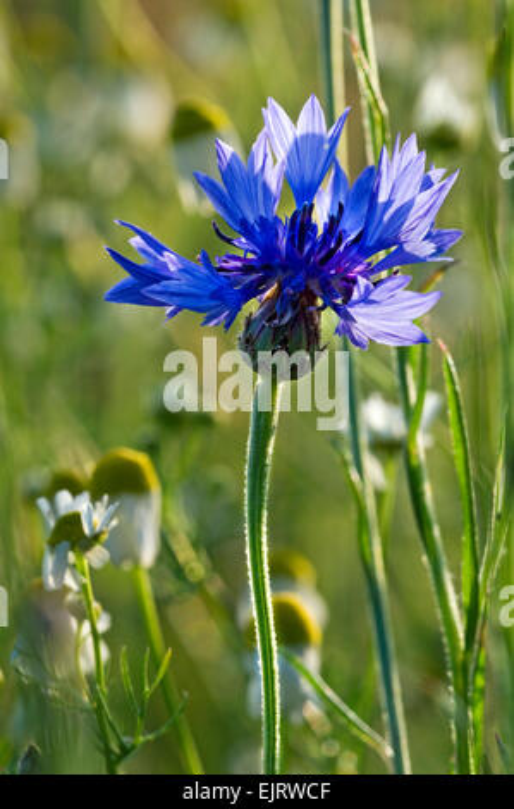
[INFO] far object the white flower located at (298, 644) vs the green stem located at (439, 570): The white flower
[INFO] sensor-to-slender leaf located at (466, 491) distance: 0.21 m
[INFO] real distance the hairy stem located at (260, 560) to the green stem located at (439, 570): 0.04 m
[INFO] distance from camera to the hairy stem located at (260, 560): 0.19 m
